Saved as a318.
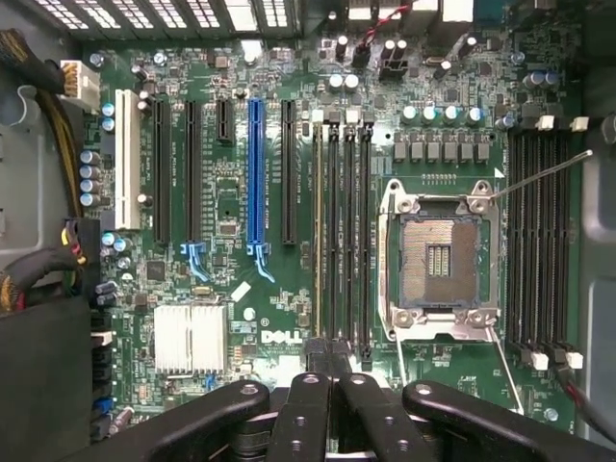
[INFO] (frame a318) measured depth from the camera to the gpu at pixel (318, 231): 0.239 metres
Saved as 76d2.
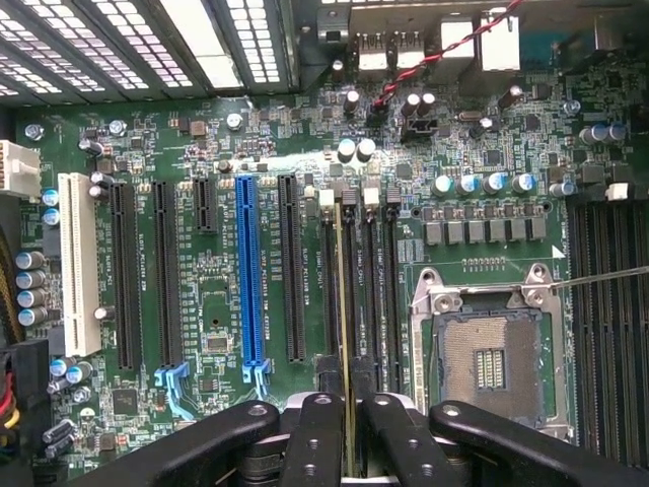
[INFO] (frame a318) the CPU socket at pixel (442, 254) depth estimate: 0.242 metres
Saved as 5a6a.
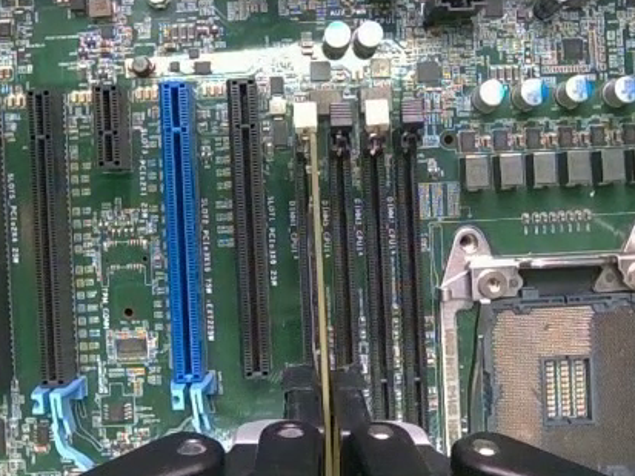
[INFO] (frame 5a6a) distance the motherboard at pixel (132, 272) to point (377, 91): 0.095 metres
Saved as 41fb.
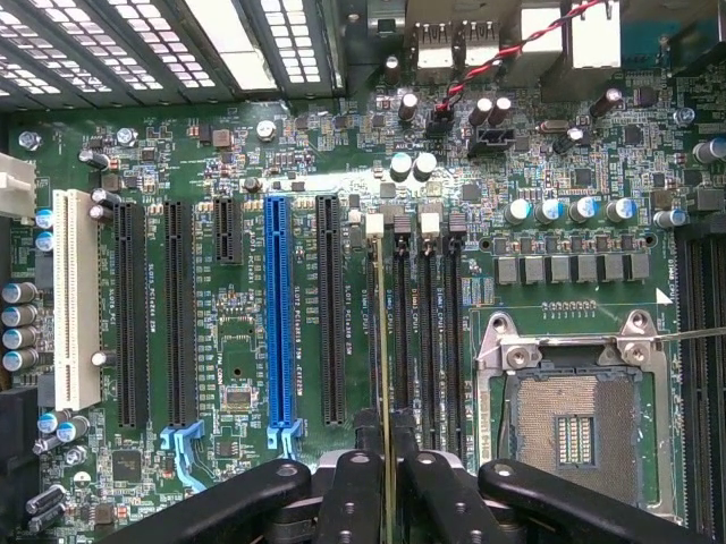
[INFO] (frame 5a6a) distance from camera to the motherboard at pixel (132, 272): 0.189 metres
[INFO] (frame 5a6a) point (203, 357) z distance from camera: 0.188 metres
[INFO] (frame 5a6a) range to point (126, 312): 0.188 metres
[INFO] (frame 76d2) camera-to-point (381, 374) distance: 0.197 metres
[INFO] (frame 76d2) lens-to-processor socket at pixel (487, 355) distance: 0.198 metres
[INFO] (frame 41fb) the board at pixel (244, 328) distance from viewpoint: 0.183 metres
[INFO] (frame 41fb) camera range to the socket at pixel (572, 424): 0.177 metres
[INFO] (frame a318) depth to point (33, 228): 0.214 metres
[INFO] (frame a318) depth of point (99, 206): 0.247 metres
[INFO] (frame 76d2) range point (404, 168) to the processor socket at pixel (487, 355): 0.102 metres
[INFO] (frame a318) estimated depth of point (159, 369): 0.237 metres
